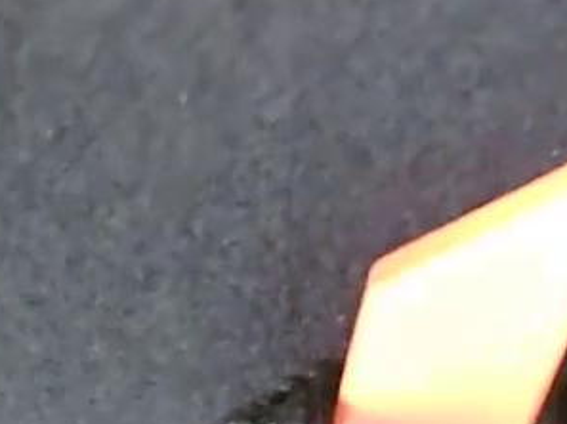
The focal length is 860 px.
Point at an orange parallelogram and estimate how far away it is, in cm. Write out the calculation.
Pixel: (470, 348)
Endpoints: (361, 297), (552, 383)
Apparent span = √((552 − 361)² + (383 − 297)²) = 209 px
Actual span ≈ 2.7 cm
Distance from the camera = focal length × actual span ÷ apparent span = 860 × 2.7 ÷ 209 = 11.1 cm
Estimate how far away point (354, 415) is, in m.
0.117
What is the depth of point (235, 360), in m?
0.120
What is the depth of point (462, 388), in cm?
11.4
